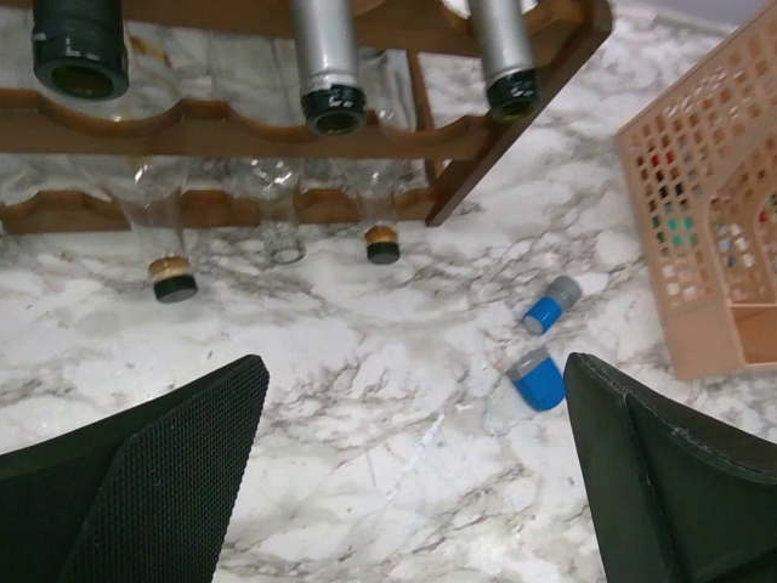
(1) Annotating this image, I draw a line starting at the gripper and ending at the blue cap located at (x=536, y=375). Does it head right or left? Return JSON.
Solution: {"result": "right"}
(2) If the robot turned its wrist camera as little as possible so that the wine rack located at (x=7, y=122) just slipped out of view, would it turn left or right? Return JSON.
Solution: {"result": "right"}
